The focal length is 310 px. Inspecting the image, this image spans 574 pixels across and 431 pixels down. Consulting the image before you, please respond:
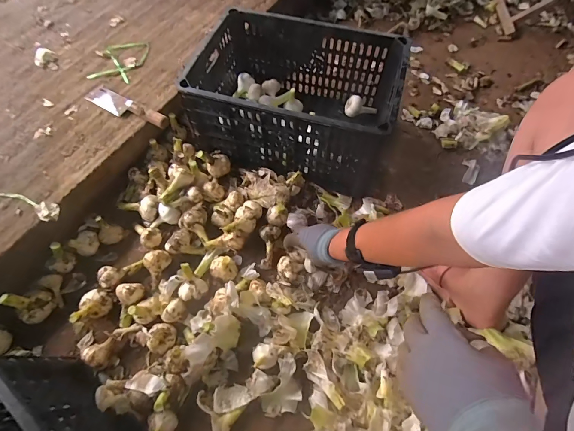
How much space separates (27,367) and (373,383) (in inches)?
22.13

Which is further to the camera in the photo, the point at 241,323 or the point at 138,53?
the point at 138,53

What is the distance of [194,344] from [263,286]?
0.165 m

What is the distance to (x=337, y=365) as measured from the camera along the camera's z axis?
1.945 ft

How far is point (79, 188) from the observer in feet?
2.218

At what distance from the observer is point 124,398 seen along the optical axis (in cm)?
56.0

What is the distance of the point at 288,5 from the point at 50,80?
712 millimetres

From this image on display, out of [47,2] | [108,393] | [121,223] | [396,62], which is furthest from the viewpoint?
[47,2]

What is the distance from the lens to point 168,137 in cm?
83.8

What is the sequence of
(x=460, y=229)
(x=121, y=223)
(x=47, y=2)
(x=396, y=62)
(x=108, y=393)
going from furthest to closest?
(x=47, y=2) → (x=121, y=223) → (x=396, y=62) → (x=108, y=393) → (x=460, y=229)

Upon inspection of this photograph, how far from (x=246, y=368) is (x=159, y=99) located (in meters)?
0.661

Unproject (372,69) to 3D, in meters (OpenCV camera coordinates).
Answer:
(0.212, -0.363, 0.783)

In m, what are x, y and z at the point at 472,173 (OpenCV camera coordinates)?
(0.481, -0.109, 0.815)

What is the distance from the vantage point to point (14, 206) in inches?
25.41

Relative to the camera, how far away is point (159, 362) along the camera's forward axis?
2.008 feet

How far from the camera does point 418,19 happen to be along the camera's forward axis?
3.655 ft

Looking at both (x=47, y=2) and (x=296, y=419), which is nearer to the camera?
(x=296, y=419)

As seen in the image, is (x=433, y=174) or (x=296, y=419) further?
(x=433, y=174)

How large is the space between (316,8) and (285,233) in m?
0.872

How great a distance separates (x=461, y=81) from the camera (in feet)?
3.189

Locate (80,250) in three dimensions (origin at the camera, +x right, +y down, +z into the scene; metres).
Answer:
(-0.459, 0.078, 0.700)

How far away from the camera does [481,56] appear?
1040mm

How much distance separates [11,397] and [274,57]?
2.766 ft
